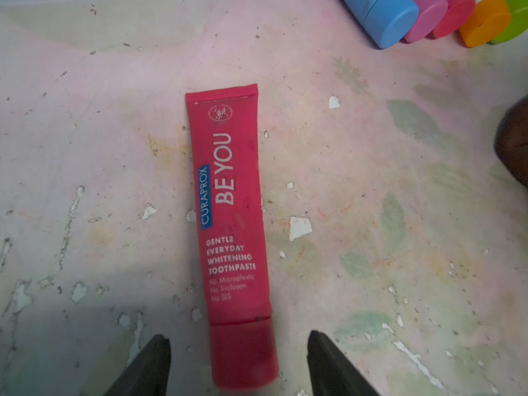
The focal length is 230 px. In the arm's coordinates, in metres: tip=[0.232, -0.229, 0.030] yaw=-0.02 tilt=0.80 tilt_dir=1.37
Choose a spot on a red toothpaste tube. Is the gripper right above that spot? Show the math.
Red toothpaste tube: pixel (221, 111)
Spot straight below the gripper: (237, 333)
Offset right in the image ≈ -0.009 m
Offset up in the image ≈ 0.106 m
Image right, in the arm's axes = (cos(yaw), sin(yaw)) = (cos(-0.02), sin(-0.02)) = (1.000, -0.020)
Image up, in the arm's axes = (-sin(yaw), cos(yaw)) = (0.020, 1.000)
Move = offset right × image right + offset up × image up = -0.009 × (1.000, -0.020) + 0.106 × (0.020, 1.000) = (-0.007, 0.106) m
Goal = tip + move = (0.232, -0.229) + (-0.007, 0.106) = (0.225, -0.123) m
Distance to move = √((-0.007)² + 0.106²) = 0.106 m
Lined up (within 0.02 m)? 0.106 ≥ 0.02, so no
